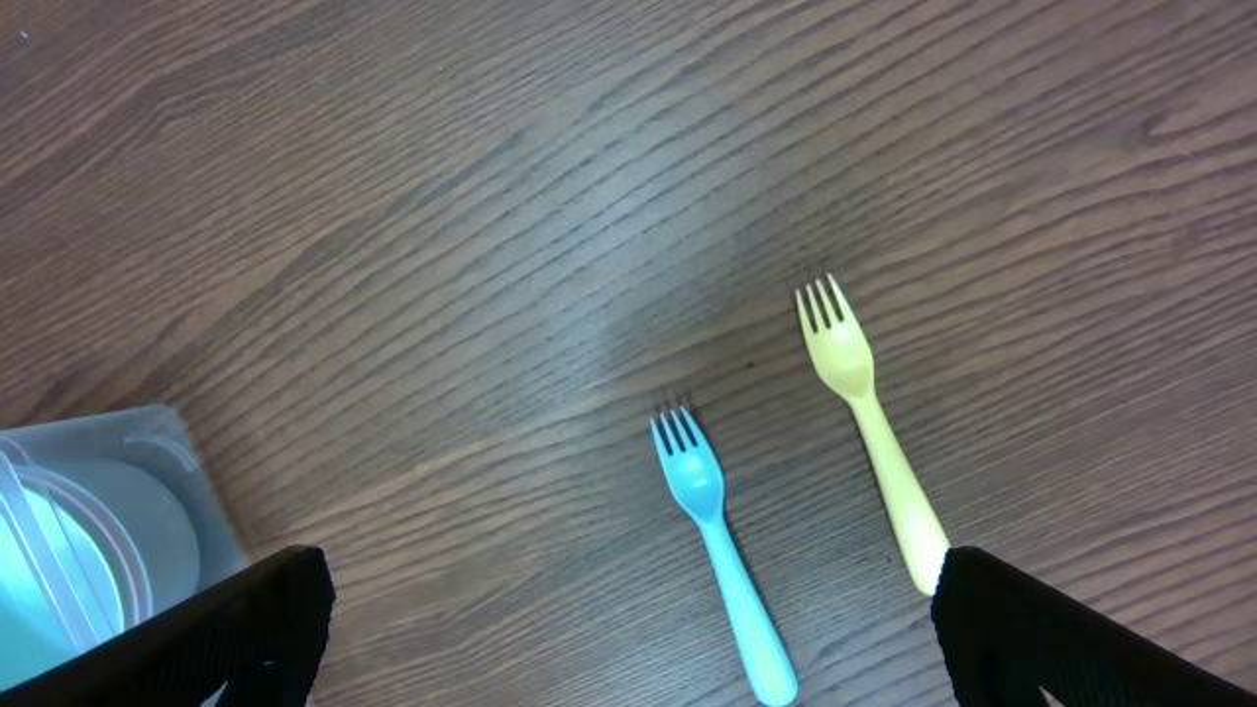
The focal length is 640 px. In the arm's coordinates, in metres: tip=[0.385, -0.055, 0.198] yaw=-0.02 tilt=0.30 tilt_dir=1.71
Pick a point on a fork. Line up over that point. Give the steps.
Fork: pixel (688, 458)
Going straight down, the gripper lands at: (647, 368)
Error right in the image ≈ 0.019 m
Error up in the image ≈ -0.041 m
Image right, in the arm's axes = (cos(yaw), sin(yaw)) = (cos(-0.02), sin(-0.02)) = (1.000, -0.020)
Image up, in the arm's axes = (-sin(yaw), cos(yaw)) = (0.020, 1.000)
Move = error right * image right + error up * image up = 0.019 * (1.000, -0.020) + (-0.041) * (0.020, 1.000) = (0.018, -0.041) m
Target = tip + move = (0.385, -0.055) + (0.018, -0.041) = (0.403, -0.096) m
Length of the move = sqrt(0.018^2 + (-0.041)^2) = 0.045 m
Lined up already (within 0.02 m)? 0.045 >= 0.02, so no
